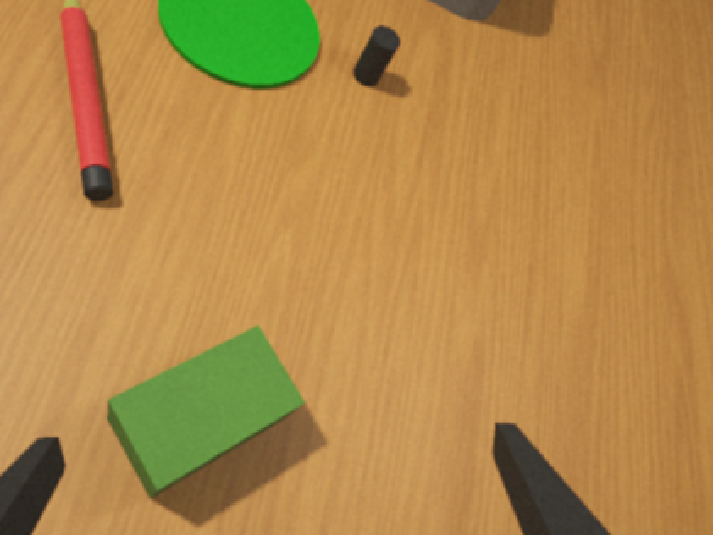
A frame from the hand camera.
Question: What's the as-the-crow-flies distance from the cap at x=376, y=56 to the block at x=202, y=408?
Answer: about 21.5 cm

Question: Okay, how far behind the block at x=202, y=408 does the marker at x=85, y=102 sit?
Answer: about 5.9 cm

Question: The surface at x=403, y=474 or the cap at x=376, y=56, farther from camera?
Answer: the cap at x=376, y=56

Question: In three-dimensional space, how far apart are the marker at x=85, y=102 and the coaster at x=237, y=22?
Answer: about 10.3 cm

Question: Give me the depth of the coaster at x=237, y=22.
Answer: about 33.7 cm

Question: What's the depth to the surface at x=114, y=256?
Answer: about 26.0 cm

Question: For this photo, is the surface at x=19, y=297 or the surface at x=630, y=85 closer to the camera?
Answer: the surface at x=19, y=297

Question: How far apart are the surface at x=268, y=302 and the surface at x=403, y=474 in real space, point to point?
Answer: about 9.8 cm

